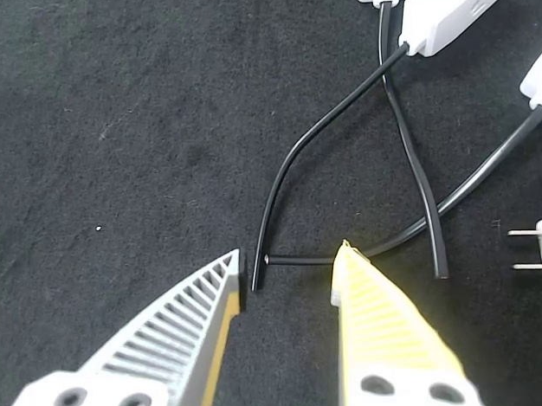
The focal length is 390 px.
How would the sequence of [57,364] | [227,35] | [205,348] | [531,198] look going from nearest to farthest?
[205,348], [531,198], [57,364], [227,35]

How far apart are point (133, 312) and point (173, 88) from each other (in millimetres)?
114

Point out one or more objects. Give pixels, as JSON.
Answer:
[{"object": "black cord", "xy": [288, 160]}]

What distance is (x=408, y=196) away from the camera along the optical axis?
17.1 cm

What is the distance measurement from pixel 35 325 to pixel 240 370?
0.104 m

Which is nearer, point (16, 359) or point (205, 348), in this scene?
point (205, 348)

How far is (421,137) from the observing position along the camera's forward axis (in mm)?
176

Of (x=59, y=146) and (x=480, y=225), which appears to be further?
(x=59, y=146)

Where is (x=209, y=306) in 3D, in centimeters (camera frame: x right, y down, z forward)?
(-1.7, 2.9, 10.9)

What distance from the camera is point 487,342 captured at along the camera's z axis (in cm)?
15.3

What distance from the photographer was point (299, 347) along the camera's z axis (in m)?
0.165

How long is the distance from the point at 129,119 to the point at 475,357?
192mm

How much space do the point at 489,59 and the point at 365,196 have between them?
0.275 feet

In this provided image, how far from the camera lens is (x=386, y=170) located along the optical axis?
17.5 centimetres

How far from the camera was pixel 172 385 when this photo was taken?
0.082 m

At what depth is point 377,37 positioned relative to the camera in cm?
19.1

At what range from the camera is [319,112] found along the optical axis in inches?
7.38

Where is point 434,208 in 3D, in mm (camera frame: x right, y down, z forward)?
(63, 2, 155)
